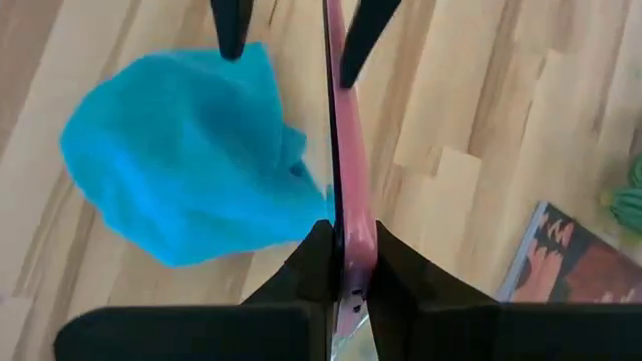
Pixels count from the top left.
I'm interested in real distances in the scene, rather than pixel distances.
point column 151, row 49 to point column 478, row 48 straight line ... 0.290 m.
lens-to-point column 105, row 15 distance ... 0.236 m.
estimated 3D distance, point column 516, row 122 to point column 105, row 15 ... 0.366 m.
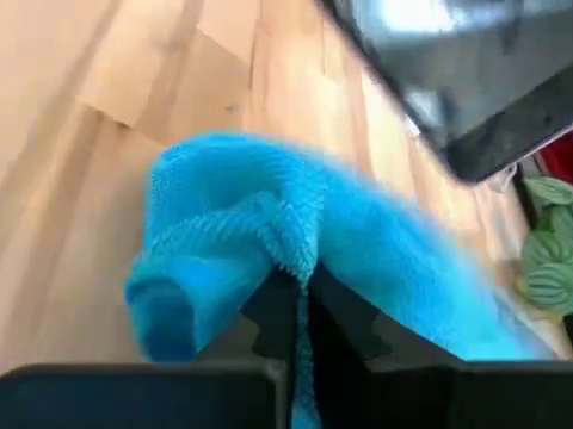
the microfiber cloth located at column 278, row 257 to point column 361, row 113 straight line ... 0.306 m.
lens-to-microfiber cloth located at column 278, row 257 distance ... 0.093 m.
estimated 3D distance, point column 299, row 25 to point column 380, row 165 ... 0.150 m.
